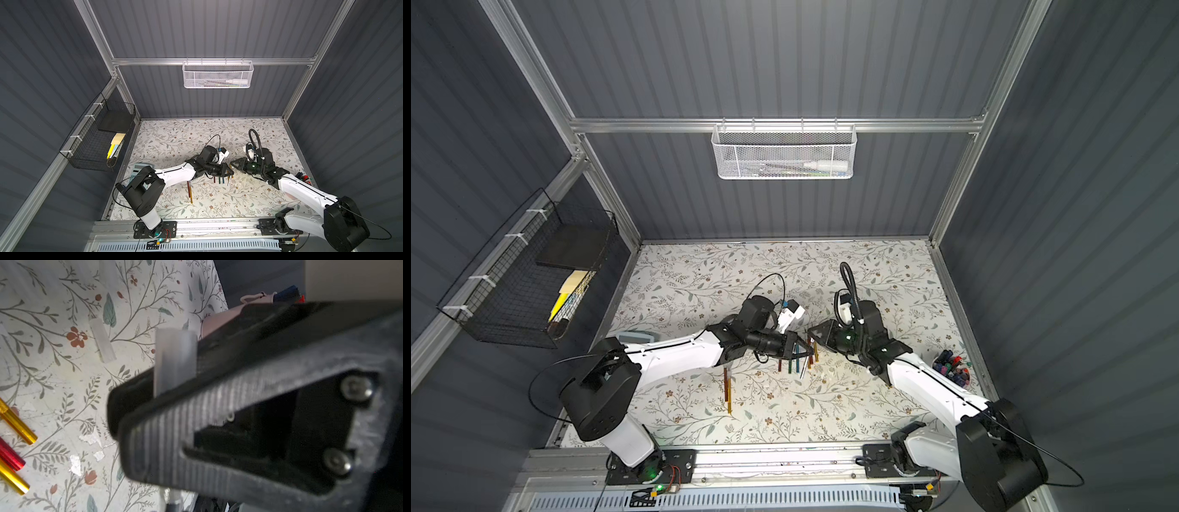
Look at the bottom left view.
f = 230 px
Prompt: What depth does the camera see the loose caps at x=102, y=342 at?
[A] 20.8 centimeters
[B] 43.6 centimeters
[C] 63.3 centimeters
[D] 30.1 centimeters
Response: A

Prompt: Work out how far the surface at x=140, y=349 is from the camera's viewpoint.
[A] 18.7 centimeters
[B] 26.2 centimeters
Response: B

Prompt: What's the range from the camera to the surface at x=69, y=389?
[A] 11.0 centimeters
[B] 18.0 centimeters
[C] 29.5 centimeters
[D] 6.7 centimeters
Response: B

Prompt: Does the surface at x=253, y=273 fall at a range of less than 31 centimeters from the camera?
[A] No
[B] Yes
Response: A

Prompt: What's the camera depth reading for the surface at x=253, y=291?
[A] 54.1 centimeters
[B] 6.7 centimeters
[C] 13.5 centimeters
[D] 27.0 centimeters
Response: A

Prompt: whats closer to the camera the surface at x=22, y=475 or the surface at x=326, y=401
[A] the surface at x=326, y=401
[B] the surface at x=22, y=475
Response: A

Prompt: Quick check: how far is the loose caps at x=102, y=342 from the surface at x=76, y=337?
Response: 2.3 centimeters

